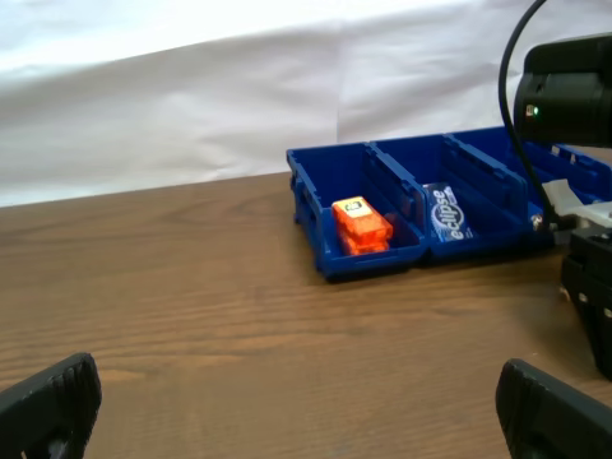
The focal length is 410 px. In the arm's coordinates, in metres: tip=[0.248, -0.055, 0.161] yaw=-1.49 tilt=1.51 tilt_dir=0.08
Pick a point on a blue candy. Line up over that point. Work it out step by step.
Blue candy: at (449, 209)
Where the gripper would land: below the picture
Error right in the picture ≈ 0.140 m
Error up in the picture ≈ 0.320 m
Picture right, in the arm's axes = (cos(yaw), sin(yaw)) = (cos(-1.49), sin(-1.49)) = (0.081, -0.997)
Picture up, in the arm's axes = (-sin(yaw), cos(yaw)) = (0.997, 0.081)
Move = error right × picture right + error up × picture up = 0.140 × (0.081, -0.997) + 0.320 × (0.997, 0.081) = (0.330, -0.114) m
Target = tip + move = (0.248, -0.055) + (0.330, -0.114) = (0.578, -0.169) m
Distance to move = √(0.330² + (-0.114)²) = 0.349 m
Lined up to begin with (within 0.02 m)? 0.349 ≥ 0.02, so no
